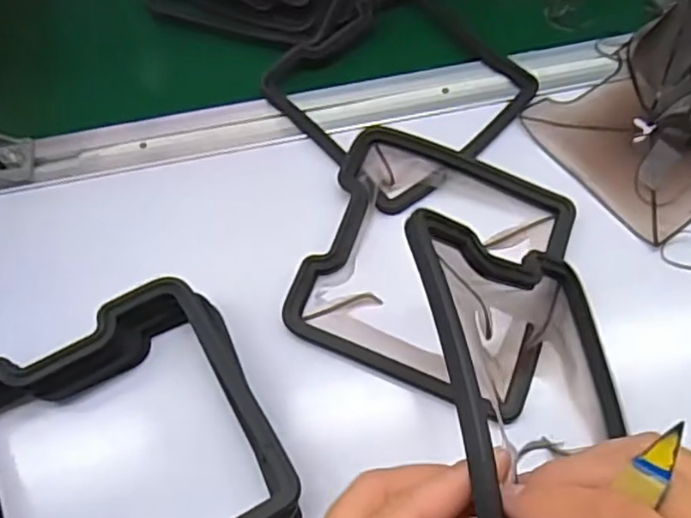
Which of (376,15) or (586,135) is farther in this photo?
(376,15)

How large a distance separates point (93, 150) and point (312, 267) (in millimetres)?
181

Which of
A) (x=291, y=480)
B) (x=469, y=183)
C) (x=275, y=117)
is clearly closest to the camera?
(x=291, y=480)

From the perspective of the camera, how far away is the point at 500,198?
0.407 metres

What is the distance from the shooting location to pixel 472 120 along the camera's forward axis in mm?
433

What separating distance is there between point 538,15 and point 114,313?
0.364m

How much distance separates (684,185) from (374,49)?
23.1 cm

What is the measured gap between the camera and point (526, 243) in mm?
393

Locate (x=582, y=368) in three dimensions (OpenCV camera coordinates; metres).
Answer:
(0.129, 0.059, 0.345)

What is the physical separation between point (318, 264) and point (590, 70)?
236 millimetres

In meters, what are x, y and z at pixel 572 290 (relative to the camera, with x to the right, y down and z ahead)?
(0.130, 0.018, 0.366)

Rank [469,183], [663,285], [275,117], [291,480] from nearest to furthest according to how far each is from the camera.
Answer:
[291,480]
[663,285]
[469,183]
[275,117]

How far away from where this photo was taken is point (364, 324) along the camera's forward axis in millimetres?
379

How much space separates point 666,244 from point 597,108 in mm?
109

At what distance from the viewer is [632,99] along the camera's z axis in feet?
1.438

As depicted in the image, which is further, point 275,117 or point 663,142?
point 275,117

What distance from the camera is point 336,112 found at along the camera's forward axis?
45.6 centimetres

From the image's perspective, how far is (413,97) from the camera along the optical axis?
1.510 ft

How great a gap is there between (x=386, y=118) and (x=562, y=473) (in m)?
0.285

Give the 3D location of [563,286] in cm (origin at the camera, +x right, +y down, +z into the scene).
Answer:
(12.5, 1.6, 36.7)

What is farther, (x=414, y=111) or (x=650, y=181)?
(x=414, y=111)

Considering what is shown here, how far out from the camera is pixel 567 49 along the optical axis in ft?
1.518

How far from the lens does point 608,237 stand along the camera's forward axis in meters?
0.391
